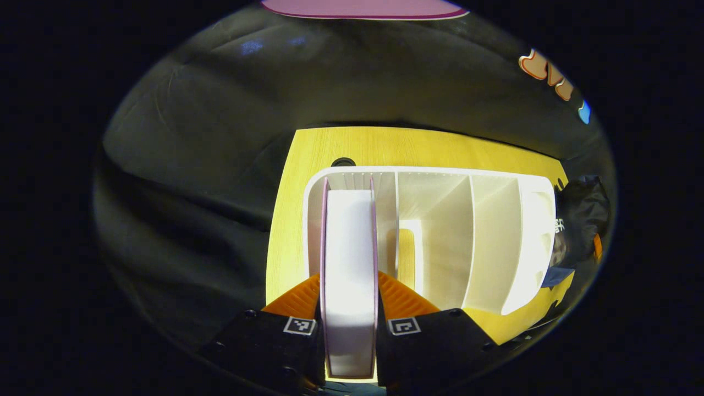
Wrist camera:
Measured point to point, the white-paged book seen at (349, 264) and the surface at (354, 130) are 36.8 cm apart.
From the lens, the surface at (317, 191) is about 16.7 cm away.
Measured from the camera, the white bookshelf seen at (495, 231) is 19.5 cm away.
Seen from the camera, the surface at (207, 260) lies at a depth of 39.1 cm.
Measured point to point, the surface at (335, 161) and the white bookshelf seen at (495, 231) are 33.2 cm apart.
Of the white-paged book seen at (349, 264) and the surface at (405, 212), the shallower in depth is the white-paged book seen at (349, 264).
From where the picture was taken, the surface at (335, 161) is about 36.0 cm away.
The range from the camera to the surface at (354, 130) is 38.7 cm.
